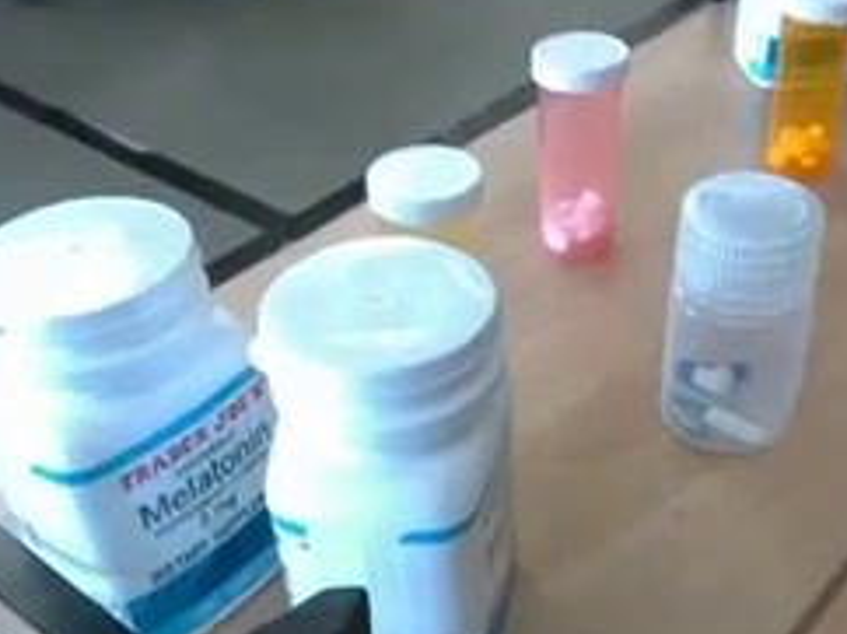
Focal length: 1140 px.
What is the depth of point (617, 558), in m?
0.255
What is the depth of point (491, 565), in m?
0.211
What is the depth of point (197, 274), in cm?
20.1
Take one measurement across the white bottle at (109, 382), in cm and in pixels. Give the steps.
True size ≈ 8.7 cm
Edges: (44, 208), (202, 631)
Size in the image = √((202 - 44)² + (631 - 208)²) = 452 px
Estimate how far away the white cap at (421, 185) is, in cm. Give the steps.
True size ≈ 2.6 cm
Edges: (365, 185), (481, 185)
Size in the image = 481 - 365 = 116 px
Depth = focal length × true size / size in the image = 1140 × 2.6 / 116 = 25.6 cm
